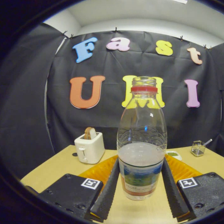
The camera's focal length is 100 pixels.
extra depth of the white toaster located at 89,147 over the surface at 143,130 = 40.8 cm
the bottle located at 141,137 depth (from camera) = 9.3 cm
depth to the wooden table located at 61,166 = 47.3 cm
camera-to-surface at 194,83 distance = 70.4 cm
which nearer the surface at 196,152 vs the surface at 136,173 = the surface at 136,173
